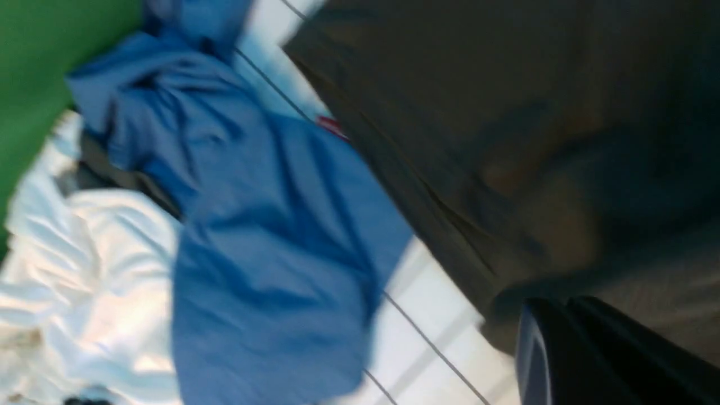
Could you check which is nearer to the camera, the spot at (x=86, y=139) or the spot at (x=569, y=344)?
spot at (x=569, y=344)

